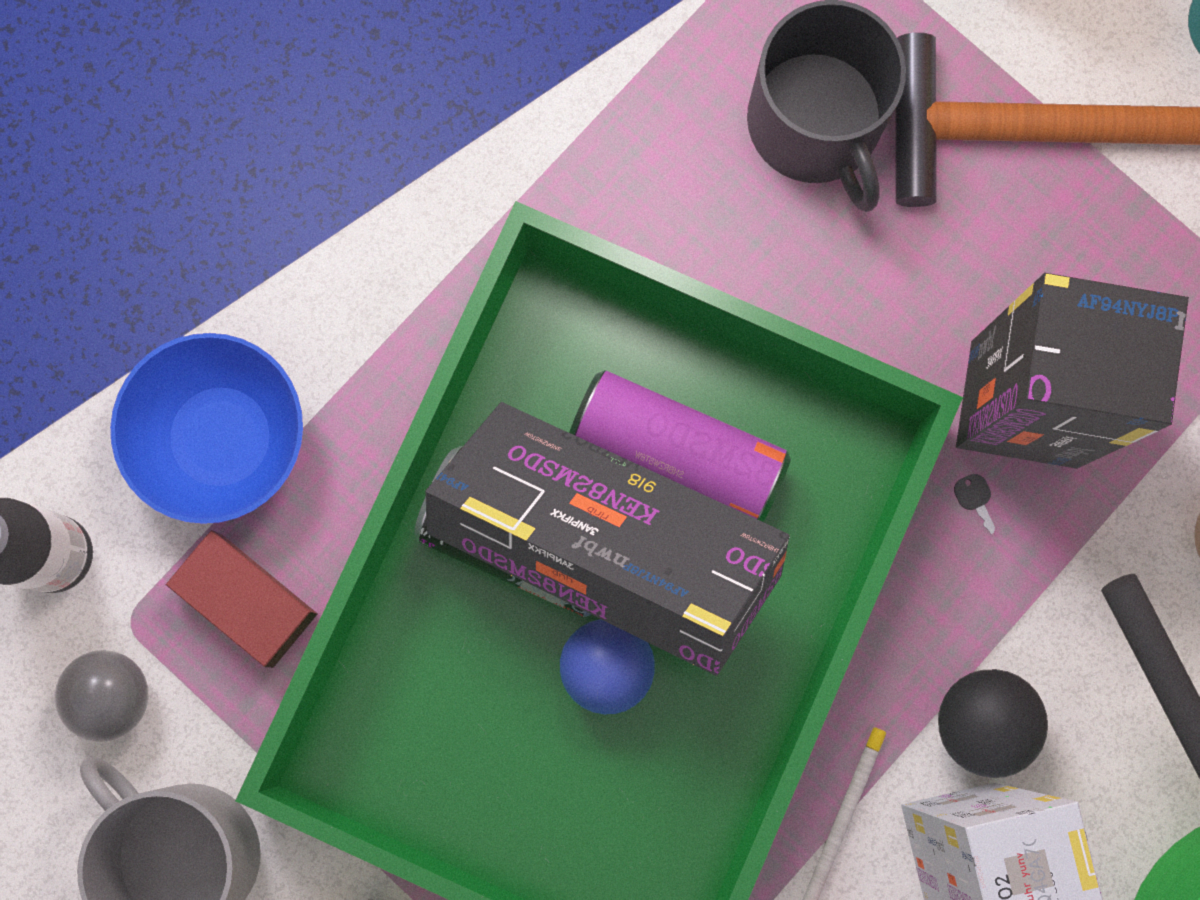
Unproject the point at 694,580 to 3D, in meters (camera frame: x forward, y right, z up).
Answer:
(1.049, 0.054, -0.075)

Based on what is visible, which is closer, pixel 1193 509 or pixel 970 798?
pixel 970 798

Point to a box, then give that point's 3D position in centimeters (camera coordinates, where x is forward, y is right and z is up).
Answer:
[607,536], at (106.7, 0.4, -5.0)

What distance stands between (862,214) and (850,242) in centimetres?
2.1

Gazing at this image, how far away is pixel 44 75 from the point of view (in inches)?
78.10

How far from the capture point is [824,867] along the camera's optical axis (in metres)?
1.145

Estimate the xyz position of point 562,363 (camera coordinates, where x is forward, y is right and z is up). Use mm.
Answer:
(1193, -24, 56)

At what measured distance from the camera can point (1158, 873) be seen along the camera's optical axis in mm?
1137

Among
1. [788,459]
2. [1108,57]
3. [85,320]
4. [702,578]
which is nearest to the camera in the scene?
[702,578]

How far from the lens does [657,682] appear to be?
3.826ft

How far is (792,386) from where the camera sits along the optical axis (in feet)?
3.909

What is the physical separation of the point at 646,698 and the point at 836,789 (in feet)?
0.436

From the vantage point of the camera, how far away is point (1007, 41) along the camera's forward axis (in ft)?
4.028

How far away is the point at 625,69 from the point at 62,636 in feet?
1.712

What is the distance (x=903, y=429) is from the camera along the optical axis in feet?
3.898

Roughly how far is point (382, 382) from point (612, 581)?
0.242 metres

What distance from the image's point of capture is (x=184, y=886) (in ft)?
3.771

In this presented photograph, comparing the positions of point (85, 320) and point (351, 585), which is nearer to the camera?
point (351, 585)
